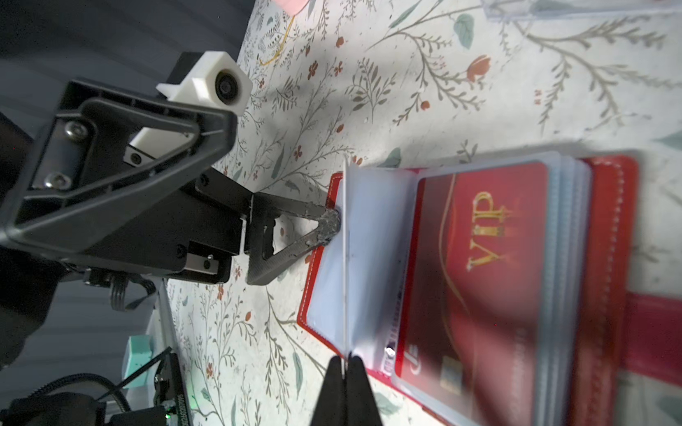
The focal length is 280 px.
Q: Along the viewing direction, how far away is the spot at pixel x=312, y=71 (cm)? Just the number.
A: 26.8
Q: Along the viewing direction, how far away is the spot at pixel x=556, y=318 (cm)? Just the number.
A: 8.1
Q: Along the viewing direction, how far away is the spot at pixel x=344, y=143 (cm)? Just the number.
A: 20.6
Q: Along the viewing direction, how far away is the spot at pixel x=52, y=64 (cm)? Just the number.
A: 40.5
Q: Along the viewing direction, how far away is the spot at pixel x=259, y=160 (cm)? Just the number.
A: 32.0
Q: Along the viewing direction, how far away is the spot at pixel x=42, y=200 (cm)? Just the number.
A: 9.8
